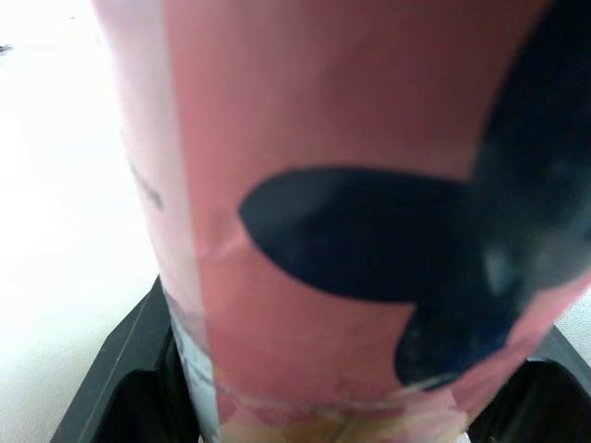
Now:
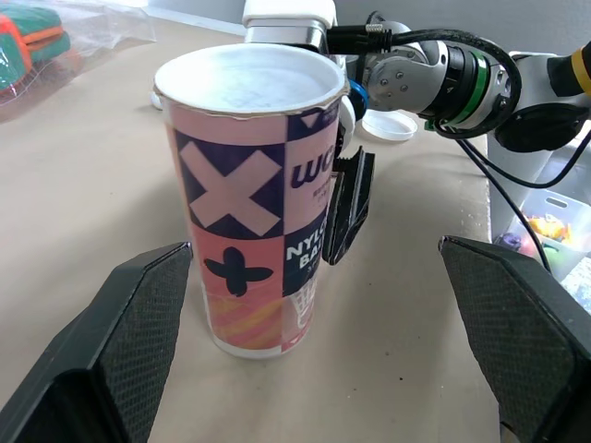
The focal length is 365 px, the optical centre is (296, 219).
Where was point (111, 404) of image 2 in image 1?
on the gripper
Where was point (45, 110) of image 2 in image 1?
out of view
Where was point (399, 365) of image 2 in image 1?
out of view
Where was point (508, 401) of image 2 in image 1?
on the gripper
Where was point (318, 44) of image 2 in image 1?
out of view
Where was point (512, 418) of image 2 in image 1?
on the gripper
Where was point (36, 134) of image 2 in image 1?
out of view
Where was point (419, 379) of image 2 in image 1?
out of view
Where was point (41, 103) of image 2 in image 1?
out of view
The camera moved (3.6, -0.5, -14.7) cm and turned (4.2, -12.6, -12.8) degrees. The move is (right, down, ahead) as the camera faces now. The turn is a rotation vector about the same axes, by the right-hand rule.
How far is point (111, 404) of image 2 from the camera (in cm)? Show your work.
In image 1: it moves with the camera, so can't triangulate
Depth ~ 5.9 cm
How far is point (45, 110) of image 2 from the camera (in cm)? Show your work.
In image 1: out of view, so can't triangulate
Depth ~ 40.7 cm
